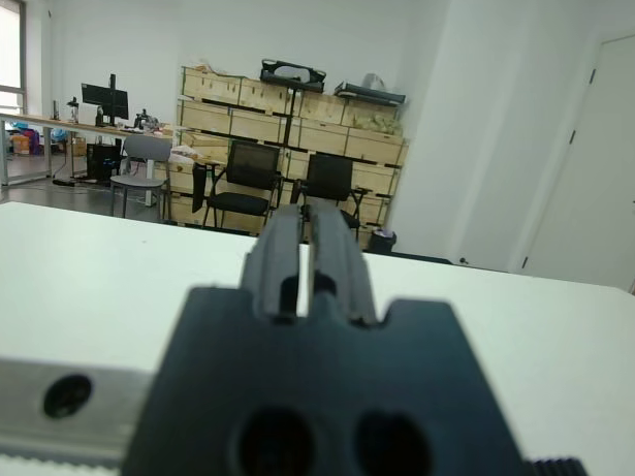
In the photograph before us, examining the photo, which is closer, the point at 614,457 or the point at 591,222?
the point at 614,457

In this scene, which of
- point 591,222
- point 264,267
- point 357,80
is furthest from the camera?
point 357,80

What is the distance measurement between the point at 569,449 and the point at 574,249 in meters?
2.662

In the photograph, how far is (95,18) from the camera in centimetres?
360.0

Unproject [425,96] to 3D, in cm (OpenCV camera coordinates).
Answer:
(89.5, -117.3, 257.4)

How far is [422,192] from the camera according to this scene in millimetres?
2828

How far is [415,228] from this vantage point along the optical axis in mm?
2922

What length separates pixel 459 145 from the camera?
2690mm

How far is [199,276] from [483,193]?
284.4 cm

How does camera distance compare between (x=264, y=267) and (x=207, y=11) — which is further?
(x=207, y=11)

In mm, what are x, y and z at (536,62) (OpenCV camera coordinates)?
(1709, -1374, 2440)

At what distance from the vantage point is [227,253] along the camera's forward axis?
54.6 cm

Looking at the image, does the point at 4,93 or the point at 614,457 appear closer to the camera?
the point at 614,457

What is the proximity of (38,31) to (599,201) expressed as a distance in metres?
6.155

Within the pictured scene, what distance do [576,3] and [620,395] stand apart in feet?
10.489

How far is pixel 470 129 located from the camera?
8.654ft

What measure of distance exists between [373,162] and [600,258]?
5.887 feet

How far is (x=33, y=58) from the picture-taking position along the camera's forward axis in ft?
11.835

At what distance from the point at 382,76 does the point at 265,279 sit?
352.9cm

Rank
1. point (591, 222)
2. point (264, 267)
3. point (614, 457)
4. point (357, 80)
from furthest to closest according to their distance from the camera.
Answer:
point (357, 80)
point (591, 222)
point (614, 457)
point (264, 267)

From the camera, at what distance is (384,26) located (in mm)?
2988

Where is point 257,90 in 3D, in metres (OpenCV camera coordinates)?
(-0.555, -1.367, 2.785)

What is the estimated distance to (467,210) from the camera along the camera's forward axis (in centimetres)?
279.6
